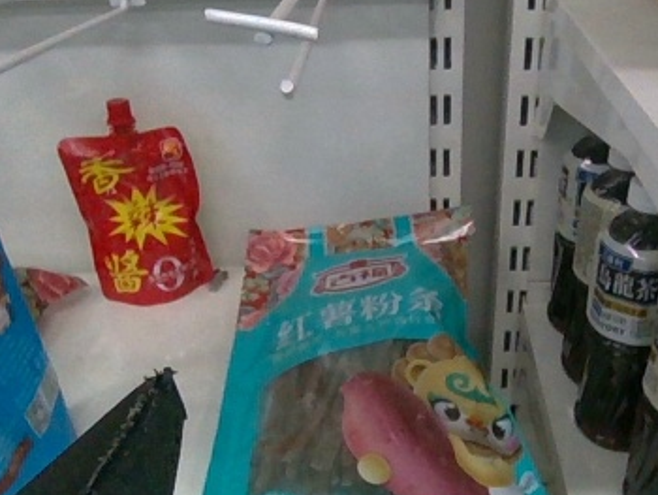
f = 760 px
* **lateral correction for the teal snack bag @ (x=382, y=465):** left
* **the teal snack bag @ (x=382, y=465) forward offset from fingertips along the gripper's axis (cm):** 22
